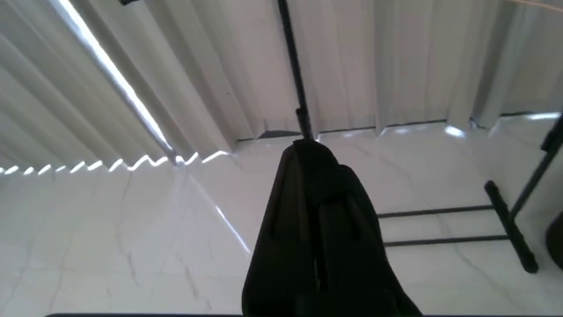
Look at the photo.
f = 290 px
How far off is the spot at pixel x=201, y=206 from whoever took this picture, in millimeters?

Around 1613 mm

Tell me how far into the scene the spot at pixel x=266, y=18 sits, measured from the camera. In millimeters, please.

Around 1228 mm

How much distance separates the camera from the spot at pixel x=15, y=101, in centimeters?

Around 165.1 cm

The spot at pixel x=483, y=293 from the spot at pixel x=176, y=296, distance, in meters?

Around 1.251 m

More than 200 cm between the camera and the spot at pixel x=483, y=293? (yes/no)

No

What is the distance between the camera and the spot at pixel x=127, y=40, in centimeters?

Around 124.1 cm

